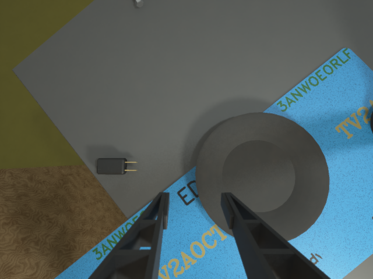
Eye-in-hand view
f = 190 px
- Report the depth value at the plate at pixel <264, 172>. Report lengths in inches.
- Depth: 11.3 inches.
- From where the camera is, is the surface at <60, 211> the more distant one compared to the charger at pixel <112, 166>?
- Yep
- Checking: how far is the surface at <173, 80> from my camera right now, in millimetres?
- Depth: 319 millimetres.
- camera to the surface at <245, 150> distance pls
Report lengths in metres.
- That's 0.293 metres.
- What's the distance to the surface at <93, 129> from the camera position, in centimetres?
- Roughly 32.0 centimetres.
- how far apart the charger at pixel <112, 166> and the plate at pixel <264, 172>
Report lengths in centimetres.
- About 23.7 centimetres.
